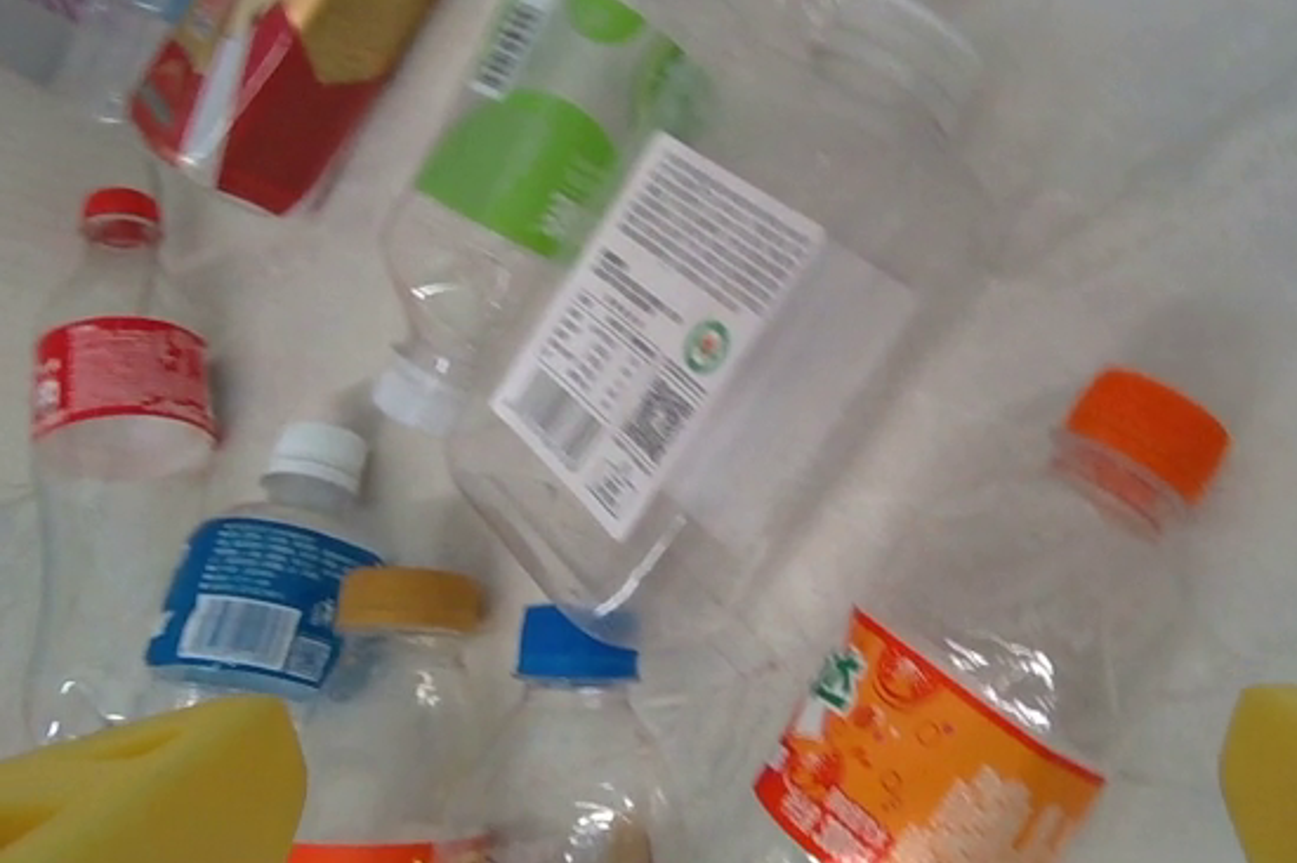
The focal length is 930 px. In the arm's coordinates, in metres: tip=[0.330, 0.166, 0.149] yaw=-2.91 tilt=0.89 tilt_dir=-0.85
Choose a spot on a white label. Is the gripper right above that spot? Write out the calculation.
White label: at (694, 258)
Where the gripper would land: (1000, 709)
Gap right in the image ≈ -0.063 m
Gap up in the image ≈ 0.101 m
Image right, in the arm's axes = (cos(yaw), sin(yaw)) = (cos(-2.91), sin(-2.91)) = (-0.973, -0.230)
Image up, in the arm's axes = (-sin(yaw), cos(yaw)) = (0.230, -0.973)
Move = gap right * image right + gap up * image up = -0.063 * (-0.973, -0.230) + 0.101 * (0.230, -0.973) = (0.085, -0.084) m
Goal = tip + move = (0.330, 0.166) + (0.085, -0.084) = (0.415, 0.082) m
Length of the move = sqrt(0.085^2 + (-0.084)^2) = 0.120 m
Lined up (within 0.02 m)? 0.120 >= 0.02, so no
